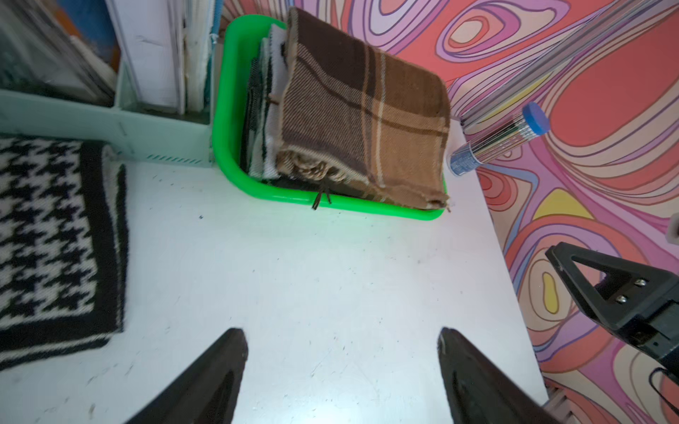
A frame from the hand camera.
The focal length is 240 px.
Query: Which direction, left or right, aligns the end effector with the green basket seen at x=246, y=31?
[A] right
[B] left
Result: [B] left
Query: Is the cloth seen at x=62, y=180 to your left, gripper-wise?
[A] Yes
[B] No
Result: [A] Yes
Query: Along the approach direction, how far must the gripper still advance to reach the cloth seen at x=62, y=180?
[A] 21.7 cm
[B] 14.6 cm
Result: [B] 14.6 cm
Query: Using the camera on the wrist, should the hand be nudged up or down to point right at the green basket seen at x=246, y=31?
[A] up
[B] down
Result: [A] up
